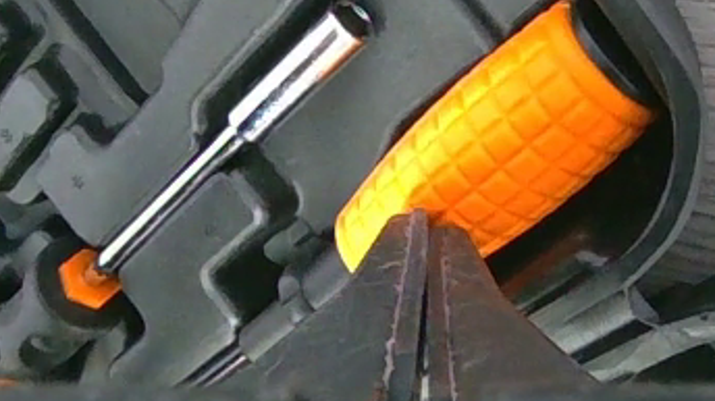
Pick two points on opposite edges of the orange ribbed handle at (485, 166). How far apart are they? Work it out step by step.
Actual size ≈ 2.5 cm
Opposite edges: (436, 104), (534, 226)
Size in pixels = √((534 - 436)² + (226 - 104)²) = 156 px
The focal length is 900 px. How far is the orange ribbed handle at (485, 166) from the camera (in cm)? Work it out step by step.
Distance from the camera = focal length · actual size / size in pixels = 900 · 2.5 / 156 = 14.4 cm
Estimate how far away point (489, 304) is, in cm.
10.4
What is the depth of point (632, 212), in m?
0.15
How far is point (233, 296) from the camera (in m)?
0.19
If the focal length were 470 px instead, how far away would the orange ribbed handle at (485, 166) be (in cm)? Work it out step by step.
Distance from the camera = focal length · actual size / size in pixels = 470 · 2.5 / 156 = 7.5 cm
